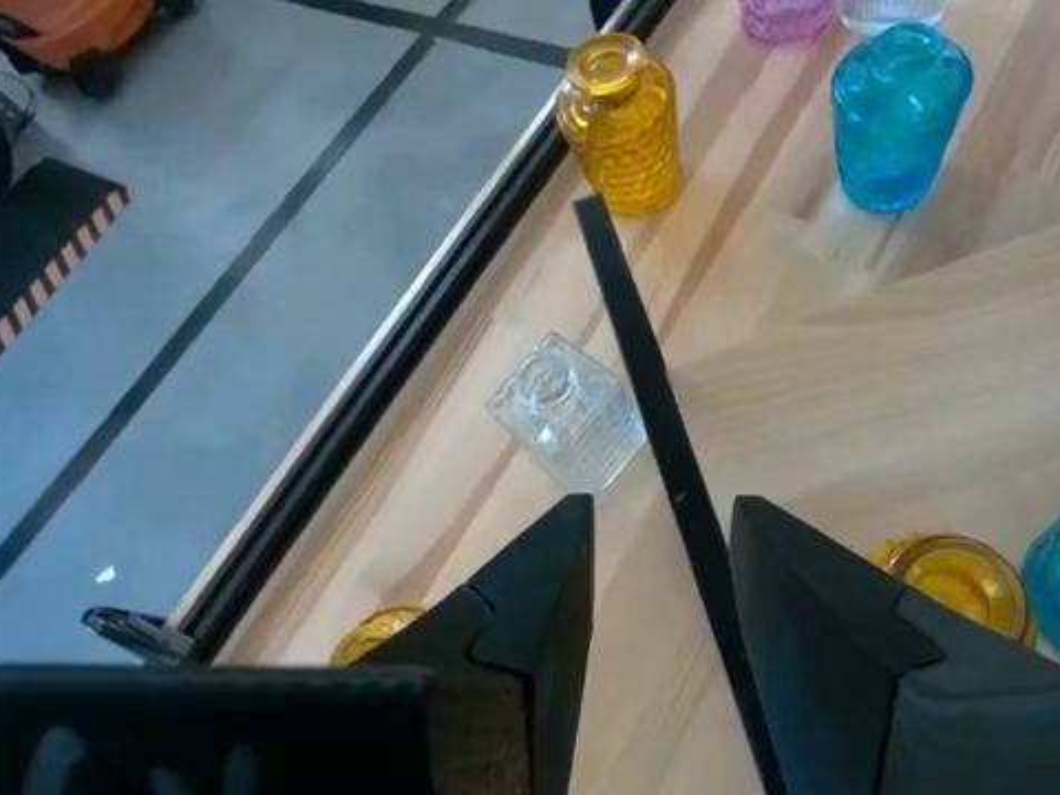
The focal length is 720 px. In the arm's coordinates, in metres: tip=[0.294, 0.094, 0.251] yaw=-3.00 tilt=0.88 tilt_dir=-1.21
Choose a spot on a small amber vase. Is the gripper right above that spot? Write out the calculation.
Small amber vase: at (615, 109)
Where the gripper would land: (772, 707)
Offset right in the image ~ -0.048 m
Offset up in the image ~ 0.305 m
Image right, in the arm's axes = (cos(yaw), sin(yaw)) = (cos(-3.00), sin(-3.00)) = (-0.990, -0.141)
Image up, in the arm's axes = (-sin(yaw), cos(yaw)) = (0.141, -0.990)
Move = offset right * image right + offset up * image up = -0.048 * (-0.990, -0.141) + 0.305 * (0.141, -0.990) = (0.091, -0.295) m
New position = tip + move = (0.294, 0.094) + (0.091, -0.295) = (0.385, -0.201) m
Length of the move = sqrt(0.091**2 + (-0.295)**2) = 0.309 m
Lined up (within 0.02 m)? 0.309 >= 0.02, so no
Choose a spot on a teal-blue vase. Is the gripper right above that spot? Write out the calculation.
Teal-blue vase: at (904, 78)
Where the gripper would land: (772, 707)
Offset right in the image ~ 0.102 m
Offset up in the image ~ 0.281 m
Image right, in the arm's axes = (cos(yaw), sin(yaw)) = (cos(-3.00), sin(-3.00)) = (-0.990, -0.141)
Image up, in the arm's axes = (-sin(yaw), cos(yaw)) = (0.141, -0.990)
Move = offset right * image right + offset up * image up = 0.102 * (-0.990, -0.141) + 0.281 * (0.141, -0.990) = (-0.061, -0.293) m
New position = tip + move = (0.294, 0.094) + (-0.061, -0.293) = (0.233, -0.199) m
Length of the move = sqrt((-0.061)**2 + (-0.293)**2) = 0.299 m
Lined up (within 0.02 m)? 0.299 >= 0.02, so no
